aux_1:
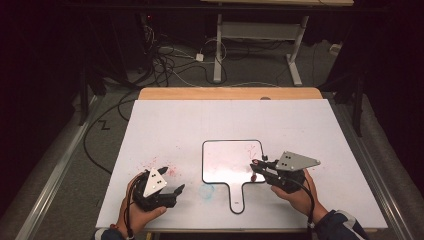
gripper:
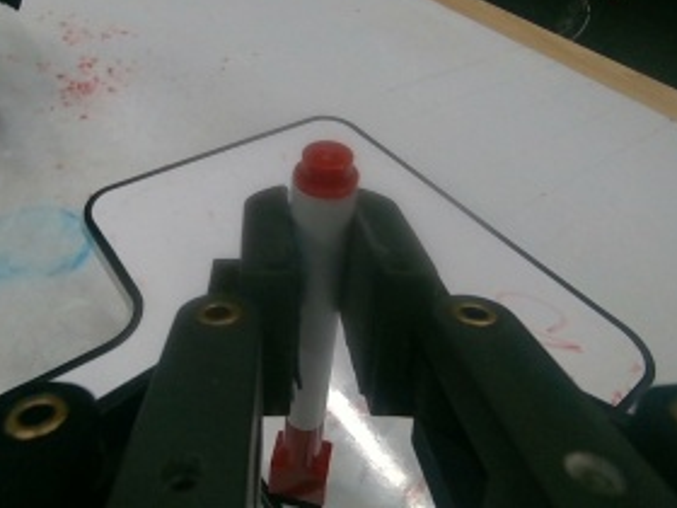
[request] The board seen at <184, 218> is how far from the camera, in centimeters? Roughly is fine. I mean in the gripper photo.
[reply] About 24 centimetres from the camera.
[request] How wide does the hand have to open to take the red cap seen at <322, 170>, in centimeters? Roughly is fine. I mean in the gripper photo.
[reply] Maybe 1 centimetre.
